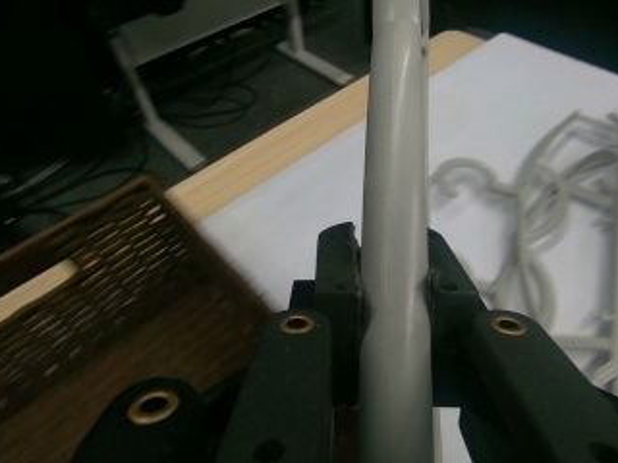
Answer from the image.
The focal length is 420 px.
Input: The grey bar seen at (x=394, y=240) and pixel (x=549, y=265): which one is nearer to the camera?
Output: The grey bar seen at (x=394, y=240) sits closer.
Input: Pixel (x=530, y=97) is less than 0.38 m from camera, true? Return a boolean.
Output: false
Input: Check whether pixel (x=452, y=421) lies at a greater depth than pixel (x=155, y=68). Return a boolean.
Output: false
Input: Which is at a greater distance from the camera, pixel (x=472, y=224) or pixel (x=462, y=151)?
Output: Pixel (x=462, y=151), by depth.
Input: Measure the straight-line distance from pixel (x=530, y=97) to the grey bar seen at (x=394, y=240). (Unit: m)
Output: My estimate is 0.570 m.
Input: how far between pixel (x=462, y=151) and pixel (x=472, y=62)
(Unit: m)
Output: I get 0.205 m.
Input: Tell me how far it is between pixel (x=549, y=265) and pixel (x=155, y=68). (Unit: m)
Output: The distance is about 2.027 m.
Input: What is the depth value of pixel (x=472, y=62), in m?
Output: Around 0.611 m.
